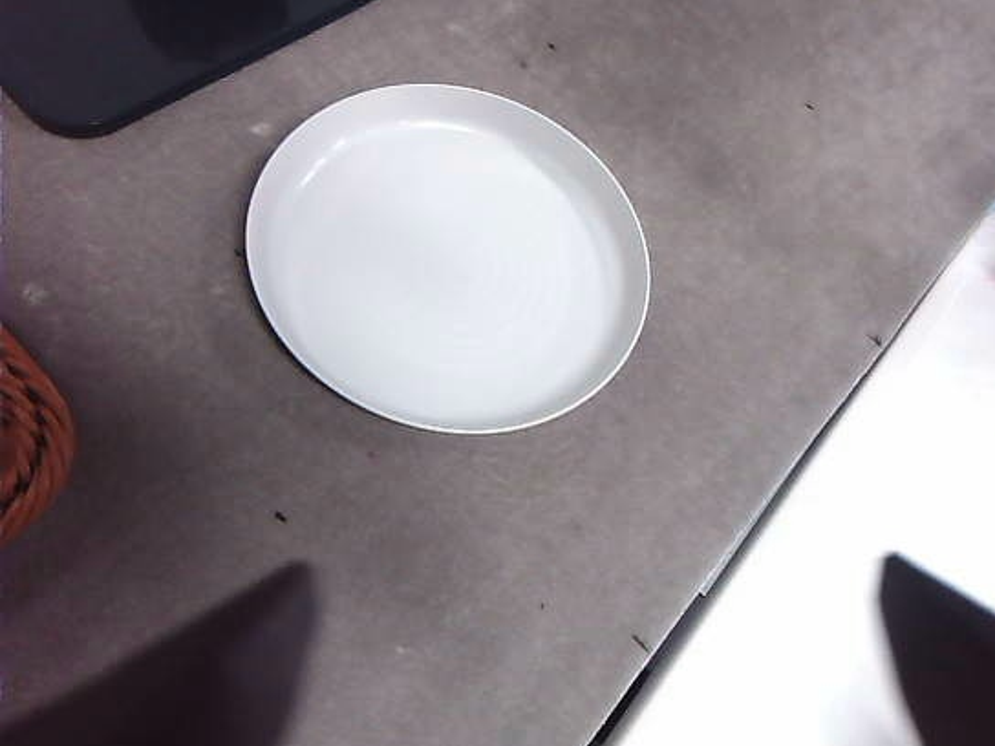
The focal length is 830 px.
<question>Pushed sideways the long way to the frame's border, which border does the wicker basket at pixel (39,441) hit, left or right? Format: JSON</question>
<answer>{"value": "right"}</answer>
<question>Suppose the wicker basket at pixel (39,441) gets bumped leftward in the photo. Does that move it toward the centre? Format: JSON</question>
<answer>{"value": "no"}</answer>
